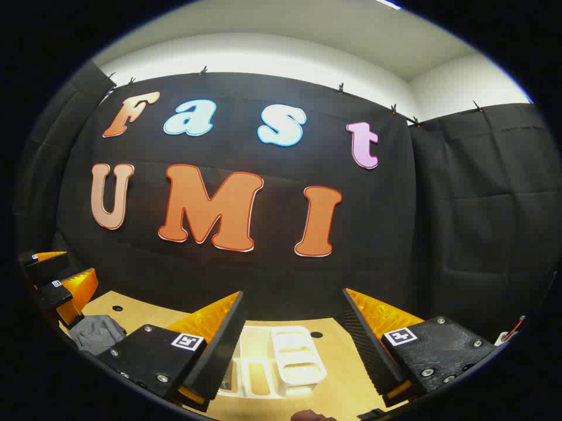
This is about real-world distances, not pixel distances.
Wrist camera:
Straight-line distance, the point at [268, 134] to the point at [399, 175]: 685 millimeters.
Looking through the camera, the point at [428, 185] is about 792 millimeters away.
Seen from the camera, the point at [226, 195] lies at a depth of 658 millimeters.
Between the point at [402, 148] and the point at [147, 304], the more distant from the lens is the point at [402, 148].
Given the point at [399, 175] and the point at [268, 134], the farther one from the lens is the point at [399, 175].
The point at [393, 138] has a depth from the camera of 840 millimeters.
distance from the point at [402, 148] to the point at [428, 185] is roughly 273 millimeters
